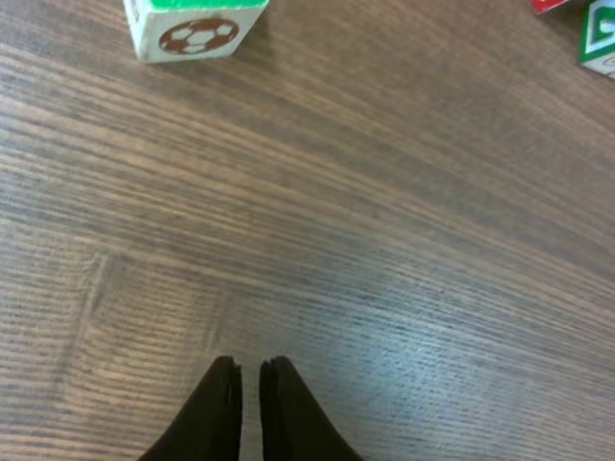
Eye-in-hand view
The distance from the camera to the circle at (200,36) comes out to 11.0 centimeters.
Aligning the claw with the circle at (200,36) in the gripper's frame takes 1.4 centimeters left and 7.0 centimeters up.
